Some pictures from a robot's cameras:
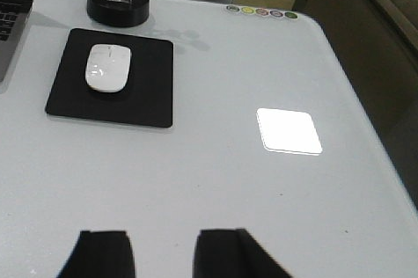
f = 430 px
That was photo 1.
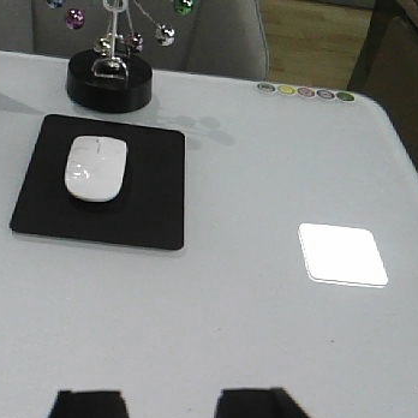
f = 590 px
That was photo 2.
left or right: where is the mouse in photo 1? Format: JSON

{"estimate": "left"}

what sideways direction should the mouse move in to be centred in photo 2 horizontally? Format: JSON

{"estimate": "right"}

